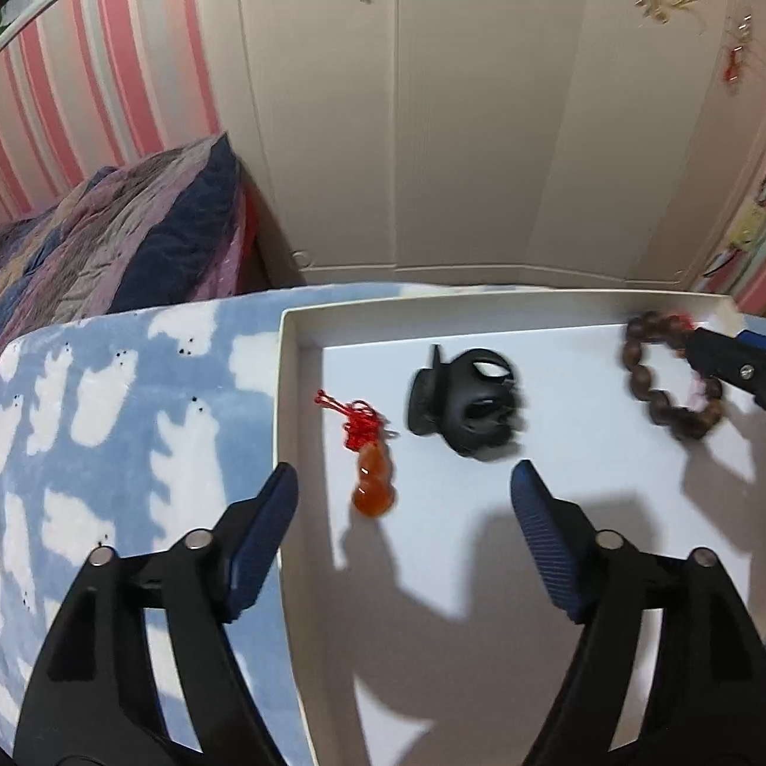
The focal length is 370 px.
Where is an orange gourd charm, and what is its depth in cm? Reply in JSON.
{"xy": [374, 495], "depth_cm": 16.5}
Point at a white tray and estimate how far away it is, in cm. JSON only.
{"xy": [433, 650], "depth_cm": 13.4}
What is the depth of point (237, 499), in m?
0.165
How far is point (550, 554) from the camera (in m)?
0.077
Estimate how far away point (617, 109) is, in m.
0.598
